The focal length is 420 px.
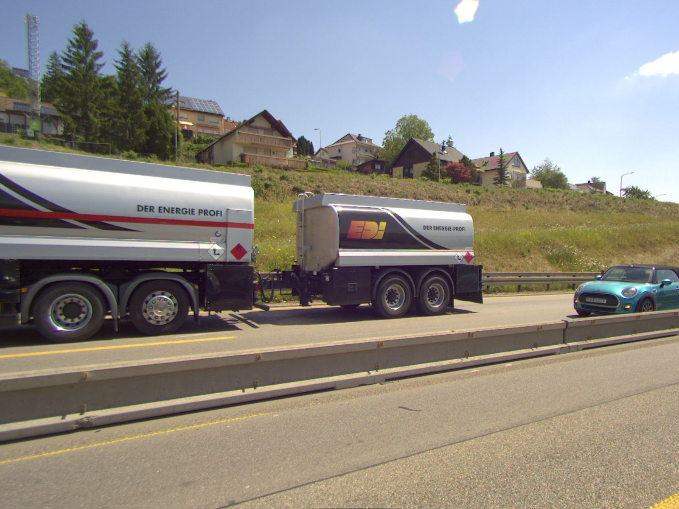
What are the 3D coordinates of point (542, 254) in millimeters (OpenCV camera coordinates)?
(13652, 13, 27415)

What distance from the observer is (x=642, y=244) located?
35.7 metres

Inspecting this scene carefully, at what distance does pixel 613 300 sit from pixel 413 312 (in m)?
5.34

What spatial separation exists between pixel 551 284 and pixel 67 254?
19.3m

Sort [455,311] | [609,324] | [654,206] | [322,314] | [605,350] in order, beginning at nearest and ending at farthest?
1. [605,350]
2. [609,324]
3. [322,314]
4. [455,311]
5. [654,206]

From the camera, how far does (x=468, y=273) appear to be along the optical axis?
459 inches

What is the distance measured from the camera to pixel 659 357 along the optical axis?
20.1 ft

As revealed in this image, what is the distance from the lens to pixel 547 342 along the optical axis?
658 cm

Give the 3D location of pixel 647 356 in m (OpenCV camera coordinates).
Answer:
(4.72, 1.50, 6.19)

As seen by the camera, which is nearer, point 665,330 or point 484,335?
point 484,335

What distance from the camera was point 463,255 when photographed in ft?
37.1

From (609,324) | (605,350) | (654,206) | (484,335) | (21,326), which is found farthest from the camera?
(654,206)

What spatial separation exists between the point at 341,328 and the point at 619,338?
5.21 metres

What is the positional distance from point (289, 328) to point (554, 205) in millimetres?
56621

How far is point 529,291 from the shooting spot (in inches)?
681

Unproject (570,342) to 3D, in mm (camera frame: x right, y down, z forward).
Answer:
(3815, 1391, 6734)

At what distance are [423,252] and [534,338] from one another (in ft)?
14.7

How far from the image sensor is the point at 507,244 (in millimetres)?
26428

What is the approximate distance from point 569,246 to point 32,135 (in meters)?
44.9

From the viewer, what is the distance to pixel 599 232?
1344 inches

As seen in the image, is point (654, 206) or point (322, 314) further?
point (654, 206)

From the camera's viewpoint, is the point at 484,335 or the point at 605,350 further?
the point at 605,350

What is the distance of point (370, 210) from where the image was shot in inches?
389
